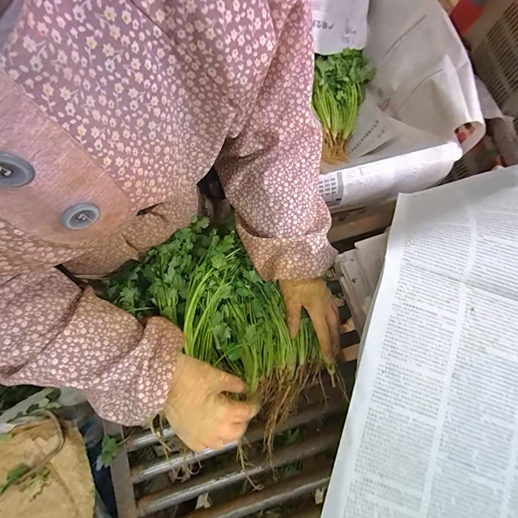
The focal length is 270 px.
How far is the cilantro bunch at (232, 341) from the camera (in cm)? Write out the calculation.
Opposite edges: (128, 264), (290, 416)
Physical span ≈ 33.5 cm
Apparent span = sqrt((290 - 128)^2 + (416 - 264)^2) = 222 px
Depth = focal length * physical span / apparent span = 270 * 33.5 / 222 = 40.7 cm
